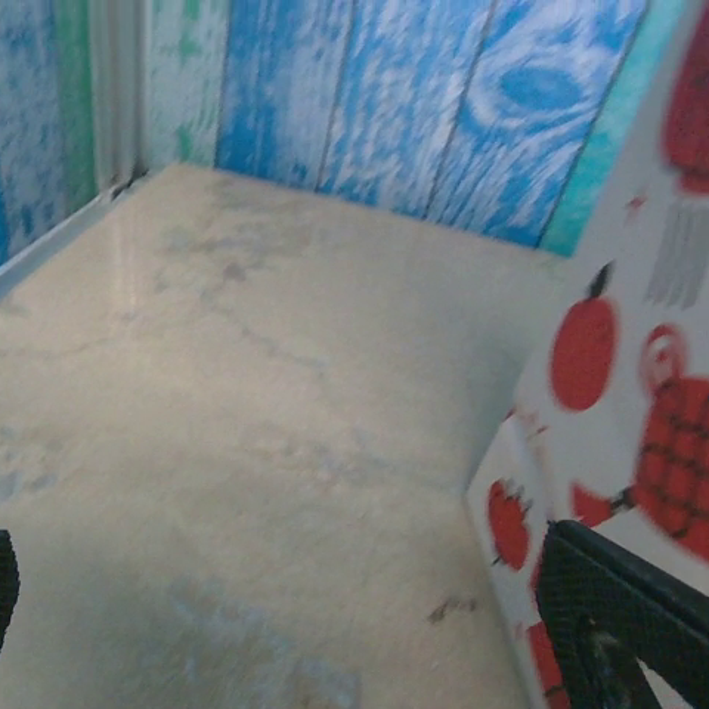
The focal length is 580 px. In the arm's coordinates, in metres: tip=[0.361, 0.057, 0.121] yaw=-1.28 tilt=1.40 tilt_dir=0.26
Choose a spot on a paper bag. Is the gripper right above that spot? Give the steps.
Paper bag: pixel (647, 371)
Going straight down, the gripper lands: below the image
Gap right in the image ≈ 0.087 m
Gap up in the image ≈ 0.049 m
Image right, in the arm's axes = (cos(yaw), sin(yaw)) = (cos(-1.28), sin(-1.28)) = (0.287, -0.958)
Image up, in the arm's axes = (-sin(yaw), cos(yaw)) = (0.958, 0.287)
Move = gap right × image right + gap up × image up = 0.087 × (0.287, -0.958) + 0.049 × (0.958, 0.287) = (0.072, -0.069) m
New position = tip + move = (0.361, 0.057) + (0.072, -0.069) = (0.433, -0.012) m
Distance to move = √(0.072² + (-0.069)²) = 0.100 m
Lined up (within 0.02 m)? 0.100 ≥ 0.02, so no
